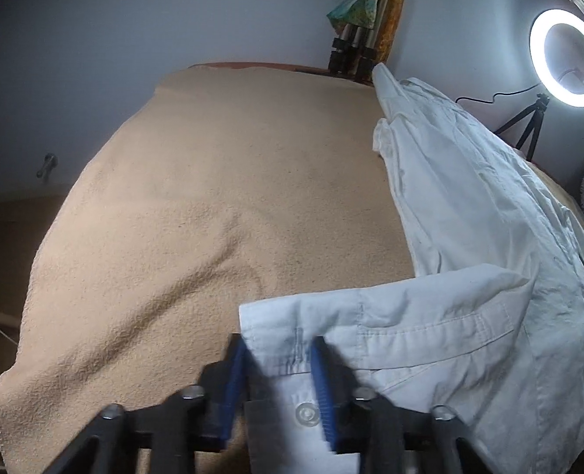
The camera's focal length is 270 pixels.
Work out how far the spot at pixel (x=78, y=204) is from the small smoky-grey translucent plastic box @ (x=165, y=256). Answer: Small smoky-grey translucent plastic box not visible.
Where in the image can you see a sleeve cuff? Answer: (x=292, y=389)
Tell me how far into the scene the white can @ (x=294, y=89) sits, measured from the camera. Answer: White can not visible.
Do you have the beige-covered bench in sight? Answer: Yes.
